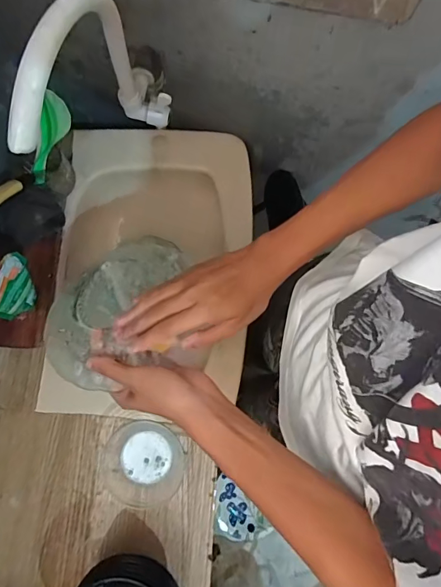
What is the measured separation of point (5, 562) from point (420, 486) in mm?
649

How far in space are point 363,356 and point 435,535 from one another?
0.133 metres

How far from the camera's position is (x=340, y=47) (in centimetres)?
50.2

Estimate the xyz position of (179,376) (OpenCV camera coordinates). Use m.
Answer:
(-0.045, 0.088, 0.450)

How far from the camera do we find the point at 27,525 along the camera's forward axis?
2.174 feet

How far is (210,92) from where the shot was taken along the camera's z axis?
2.122 ft

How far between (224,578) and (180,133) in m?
1.293

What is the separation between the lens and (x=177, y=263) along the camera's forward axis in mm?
556

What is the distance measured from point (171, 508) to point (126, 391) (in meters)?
0.306

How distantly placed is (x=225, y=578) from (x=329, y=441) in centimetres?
112.0

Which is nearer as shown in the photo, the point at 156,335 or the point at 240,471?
the point at 240,471

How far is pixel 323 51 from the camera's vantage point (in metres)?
0.512

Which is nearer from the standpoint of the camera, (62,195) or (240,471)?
(240,471)

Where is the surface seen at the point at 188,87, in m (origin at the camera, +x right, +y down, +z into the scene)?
(-0.052, -0.332, 0.647)

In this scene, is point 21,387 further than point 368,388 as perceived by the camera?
Yes

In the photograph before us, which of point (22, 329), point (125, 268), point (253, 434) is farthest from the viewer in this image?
point (22, 329)

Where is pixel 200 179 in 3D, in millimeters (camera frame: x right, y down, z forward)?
(-39, -215, 766)

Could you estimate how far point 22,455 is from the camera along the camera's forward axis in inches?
26.57

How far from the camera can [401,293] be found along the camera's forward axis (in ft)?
1.048

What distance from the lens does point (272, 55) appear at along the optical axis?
53.7 cm

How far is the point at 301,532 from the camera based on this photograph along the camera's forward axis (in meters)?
0.385

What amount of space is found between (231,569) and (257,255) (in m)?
1.241

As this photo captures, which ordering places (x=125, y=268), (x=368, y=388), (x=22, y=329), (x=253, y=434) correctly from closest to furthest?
(x=368, y=388) < (x=253, y=434) < (x=125, y=268) < (x=22, y=329)
